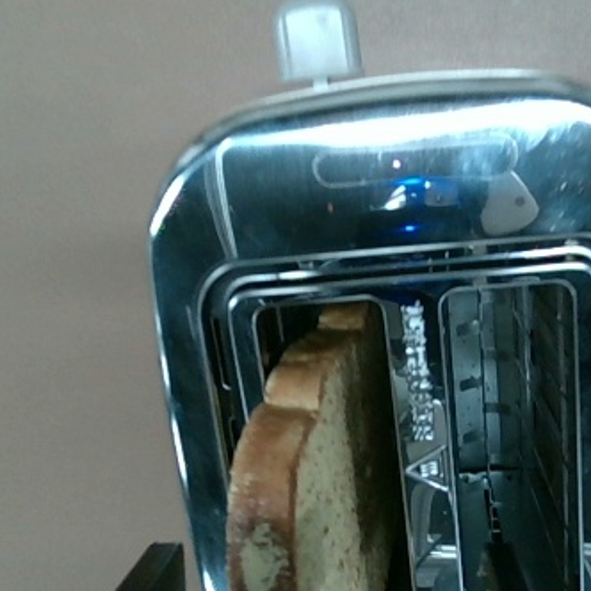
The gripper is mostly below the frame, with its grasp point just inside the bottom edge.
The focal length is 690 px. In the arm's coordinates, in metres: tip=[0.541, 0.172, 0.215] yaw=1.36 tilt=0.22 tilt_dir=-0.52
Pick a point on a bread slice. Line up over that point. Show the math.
Bread slice: pixel (312, 493)
Spot straight below the gripper: (347, 494)
Error right in the image ≈ -0.006 m
Error up in the image ≈ 0.011 m
Image right, in the arm's axes = (cos(yaw), sin(yaw)) = (cos(1.36), sin(1.36)) = (0.209, 0.978)
Image up, in the arm's axes = (-sin(yaw), cos(yaw)) = (-0.978, 0.209)
Move = error right × image right + error up × image up = -0.006 × (0.209, 0.978) + 0.011 × (-0.978, 0.209) = (-0.012, -0.004) m
Goal = tip + move = (0.541, 0.172) + (-0.012, -0.004) = (0.529, 0.168) m
Length of the move = √((-0.012)² + (-0.004)²) = 0.013 m
Lined up to begin with (within 0.02 m)? 0.013 < 0.02, so yes
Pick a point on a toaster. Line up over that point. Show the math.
Toaster: pixel (499, 205)
Spot straight below the gripper: (347, 494)
Error right in the image ≈ 0.041 m
Error up in the image ≈ 0.080 m
Image right, in the arm's axes = (cos(yaw), sin(yaw)) = (cos(1.36), sin(1.36)) = (0.209, 0.978)
Image up, in the arm's axes = (-sin(yaw), cos(yaw)) = (-0.978, 0.209)
Move = error right × image right + error up × image up = 0.041 × (0.209, 0.978) + 0.080 × (-0.978, 0.209) = (-0.070, 0.057) m
Goal = tip + move = (0.541, 0.172) + (-0.070, 0.057) = (0.471, 0.229) m
Length of the move = √((-0.070)² + 0.057²) = 0.090 m
Lined up to begin with (within 0.02 m)? 0.090 ≥ 0.02, so no
